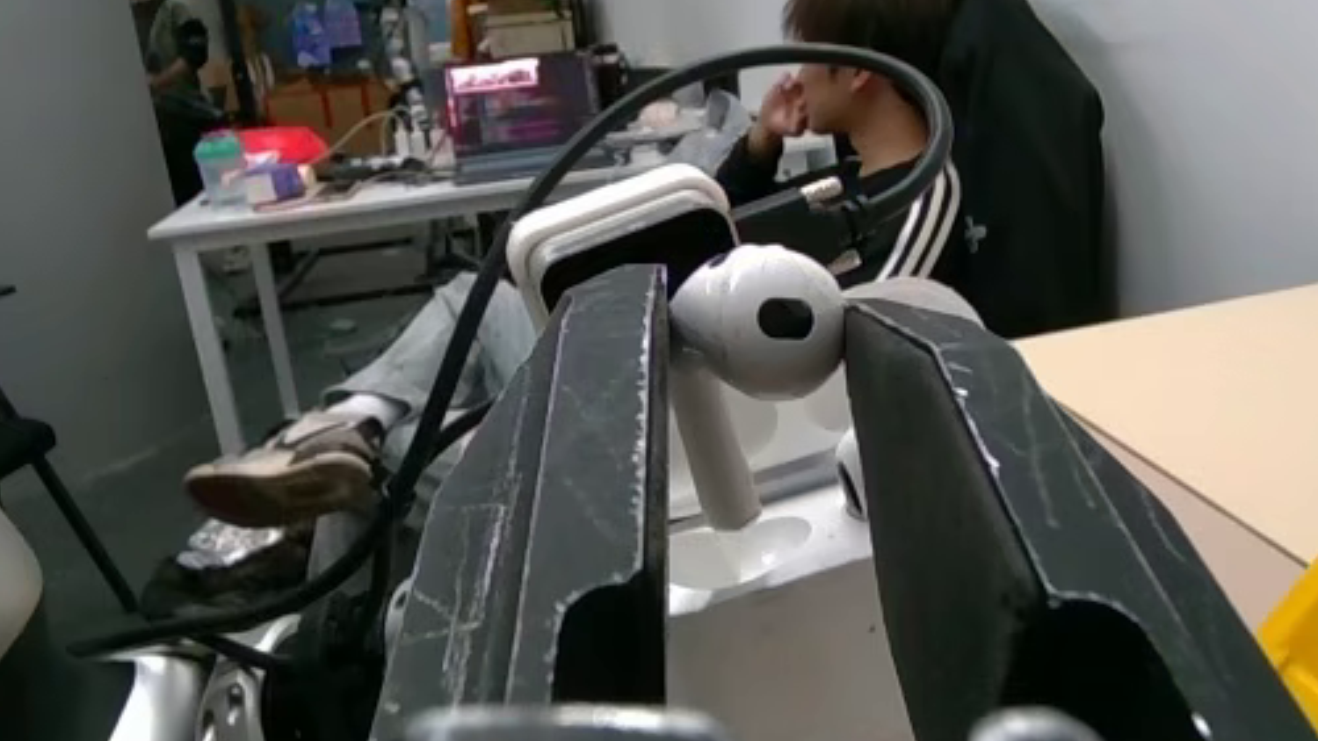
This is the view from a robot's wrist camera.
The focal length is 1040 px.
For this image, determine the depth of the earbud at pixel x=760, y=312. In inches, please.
Around 4.0 inches
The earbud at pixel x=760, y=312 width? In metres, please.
Around 0.016 metres
